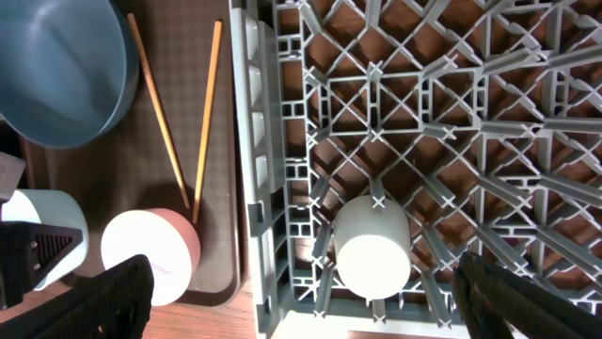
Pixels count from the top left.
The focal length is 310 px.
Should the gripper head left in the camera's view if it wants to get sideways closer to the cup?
No

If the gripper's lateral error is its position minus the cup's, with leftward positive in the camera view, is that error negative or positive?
Positive

